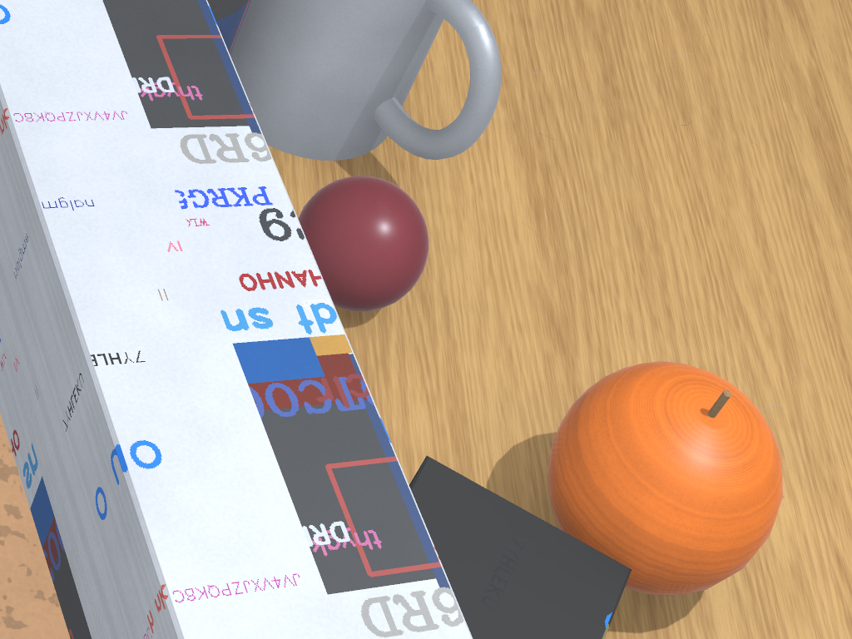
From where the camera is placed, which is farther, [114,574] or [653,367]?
[653,367]

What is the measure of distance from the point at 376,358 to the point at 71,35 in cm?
21.4

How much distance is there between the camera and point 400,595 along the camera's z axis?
1.301 ft

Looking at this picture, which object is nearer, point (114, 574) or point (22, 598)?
point (22, 598)

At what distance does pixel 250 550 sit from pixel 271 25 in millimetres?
310

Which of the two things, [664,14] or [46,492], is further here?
[664,14]

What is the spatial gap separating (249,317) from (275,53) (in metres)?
0.259

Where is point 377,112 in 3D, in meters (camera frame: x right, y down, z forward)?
(-0.016, -0.069, 0.691)

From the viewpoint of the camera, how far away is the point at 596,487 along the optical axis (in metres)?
0.592

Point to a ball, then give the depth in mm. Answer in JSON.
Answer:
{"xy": [365, 241], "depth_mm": 631}

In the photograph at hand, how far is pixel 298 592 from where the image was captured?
38.9 cm

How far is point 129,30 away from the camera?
1.544 feet

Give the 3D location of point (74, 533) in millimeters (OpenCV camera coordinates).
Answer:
(-72, 44, 421)

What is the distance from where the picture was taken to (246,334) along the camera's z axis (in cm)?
42.5

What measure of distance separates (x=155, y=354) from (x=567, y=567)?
20.8cm

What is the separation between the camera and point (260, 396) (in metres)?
0.416

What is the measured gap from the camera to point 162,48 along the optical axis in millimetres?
471

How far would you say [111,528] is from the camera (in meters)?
0.401
